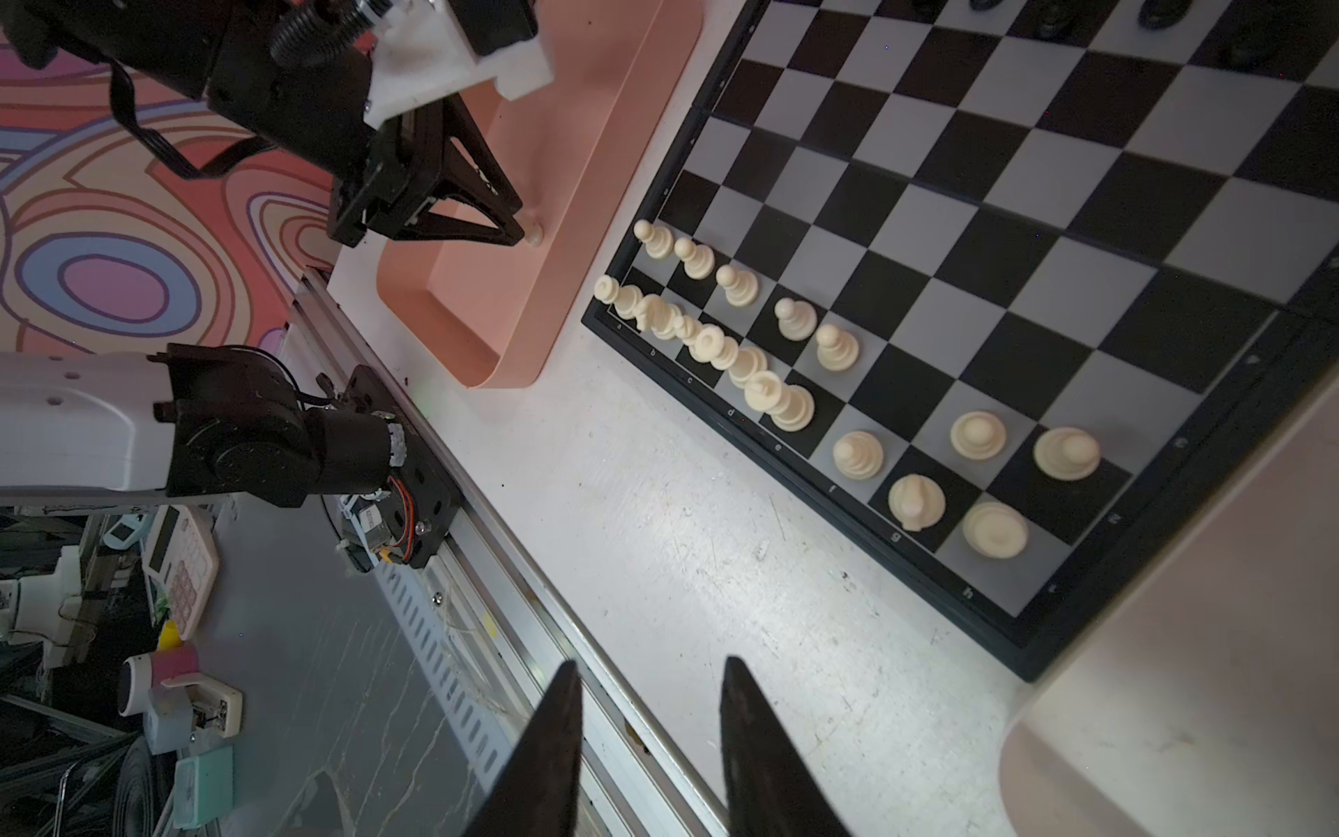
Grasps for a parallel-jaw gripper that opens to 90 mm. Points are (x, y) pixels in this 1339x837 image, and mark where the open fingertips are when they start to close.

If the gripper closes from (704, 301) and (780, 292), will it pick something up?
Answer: Yes

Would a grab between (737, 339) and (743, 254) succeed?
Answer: No

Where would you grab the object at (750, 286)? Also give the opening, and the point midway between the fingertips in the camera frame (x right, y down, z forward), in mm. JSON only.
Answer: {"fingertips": [[713, 292], [770, 289]], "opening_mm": 29, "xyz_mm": [45, -55, 221]}

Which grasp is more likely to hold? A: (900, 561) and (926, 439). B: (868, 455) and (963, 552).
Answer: A

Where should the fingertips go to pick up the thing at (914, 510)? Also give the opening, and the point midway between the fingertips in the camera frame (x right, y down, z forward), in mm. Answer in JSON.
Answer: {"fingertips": [[911, 446], [924, 560]], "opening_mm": 39, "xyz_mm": [101, 30, 173]}

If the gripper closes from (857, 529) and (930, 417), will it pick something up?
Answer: No

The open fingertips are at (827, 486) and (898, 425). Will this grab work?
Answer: Yes

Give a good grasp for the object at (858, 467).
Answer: [[847, 497], [870, 413]]

